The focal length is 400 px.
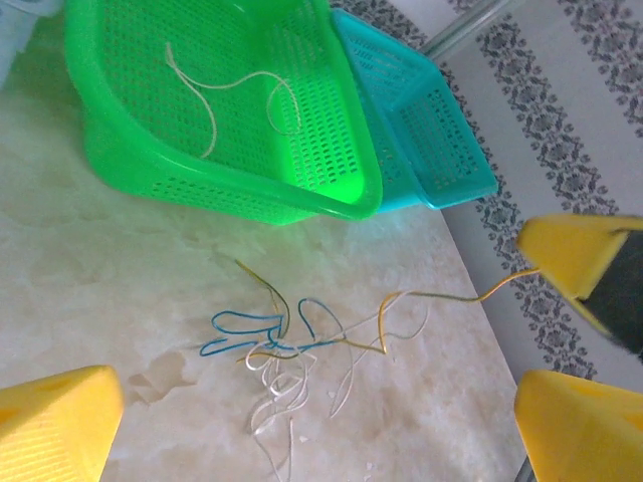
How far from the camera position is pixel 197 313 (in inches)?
11.54

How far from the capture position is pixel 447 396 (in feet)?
1.618

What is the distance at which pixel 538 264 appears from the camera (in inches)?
7.19

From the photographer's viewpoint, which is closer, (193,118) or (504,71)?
(193,118)

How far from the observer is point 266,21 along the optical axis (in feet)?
1.602

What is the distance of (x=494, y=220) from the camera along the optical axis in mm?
749

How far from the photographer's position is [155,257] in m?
0.286

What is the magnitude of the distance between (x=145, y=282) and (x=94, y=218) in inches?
2.15

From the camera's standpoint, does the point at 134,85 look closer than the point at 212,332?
No

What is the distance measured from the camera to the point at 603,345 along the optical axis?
64.5 centimetres

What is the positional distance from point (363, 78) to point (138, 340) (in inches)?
13.42

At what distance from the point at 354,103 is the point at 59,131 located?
0.263 metres

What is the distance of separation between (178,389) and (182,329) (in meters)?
0.040

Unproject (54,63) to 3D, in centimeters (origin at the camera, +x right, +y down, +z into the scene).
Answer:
(-19.3, -13.4, 29.0)

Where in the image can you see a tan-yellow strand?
(442, 295)

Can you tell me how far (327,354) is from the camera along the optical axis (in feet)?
1.222

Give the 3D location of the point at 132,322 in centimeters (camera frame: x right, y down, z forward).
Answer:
(-11.9, 5.1, 25.6)

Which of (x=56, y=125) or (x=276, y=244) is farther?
(x=276, y=244)
